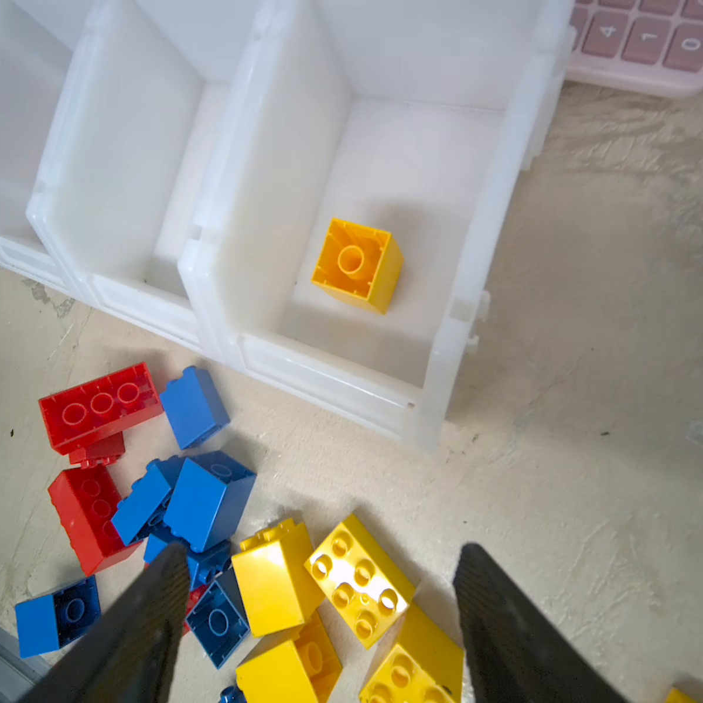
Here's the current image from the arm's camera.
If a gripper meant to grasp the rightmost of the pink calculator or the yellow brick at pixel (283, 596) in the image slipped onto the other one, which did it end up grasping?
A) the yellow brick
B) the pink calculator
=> A) the yellow brick
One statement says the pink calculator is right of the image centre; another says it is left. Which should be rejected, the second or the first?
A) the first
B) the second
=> B) the second
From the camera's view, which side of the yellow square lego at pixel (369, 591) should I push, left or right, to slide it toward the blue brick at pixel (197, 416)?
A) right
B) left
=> A) right
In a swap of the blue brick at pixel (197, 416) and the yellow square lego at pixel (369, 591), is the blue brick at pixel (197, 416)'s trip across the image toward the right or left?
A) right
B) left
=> A) right
